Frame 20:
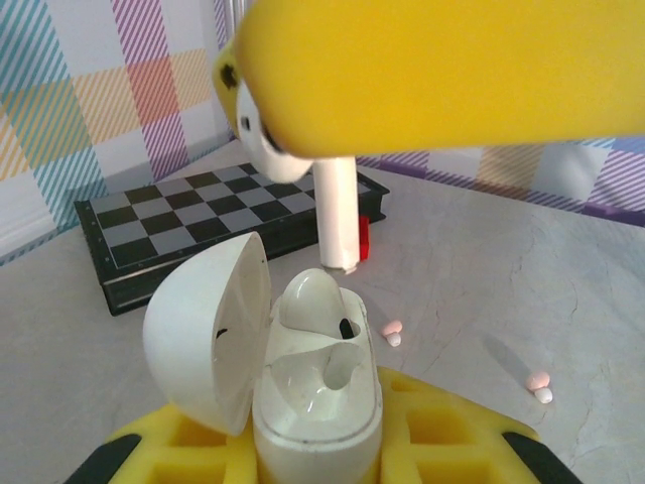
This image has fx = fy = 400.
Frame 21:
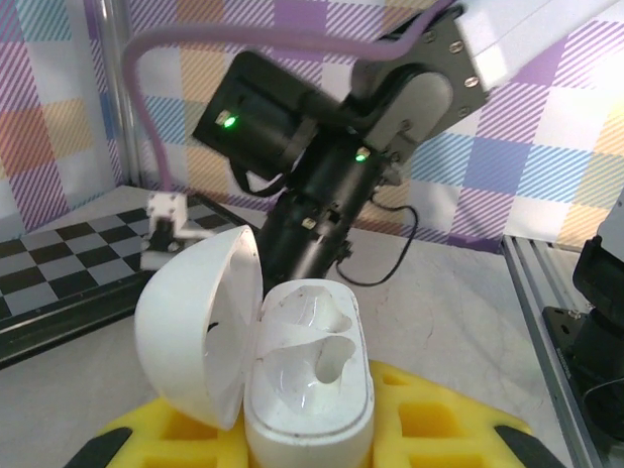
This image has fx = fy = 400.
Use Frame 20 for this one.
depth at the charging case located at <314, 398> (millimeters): 59
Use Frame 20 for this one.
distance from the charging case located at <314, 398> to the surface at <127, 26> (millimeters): 636
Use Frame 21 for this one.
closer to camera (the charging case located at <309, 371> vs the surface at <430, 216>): charging case located at <309, 371>
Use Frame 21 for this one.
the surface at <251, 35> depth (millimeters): 187
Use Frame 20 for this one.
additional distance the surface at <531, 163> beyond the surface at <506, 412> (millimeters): 335
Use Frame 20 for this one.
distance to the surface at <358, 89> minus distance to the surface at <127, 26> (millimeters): -505
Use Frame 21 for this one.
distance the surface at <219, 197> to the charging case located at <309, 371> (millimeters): 783
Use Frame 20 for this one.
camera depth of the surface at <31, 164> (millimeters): 470
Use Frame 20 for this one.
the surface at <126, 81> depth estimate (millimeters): 560
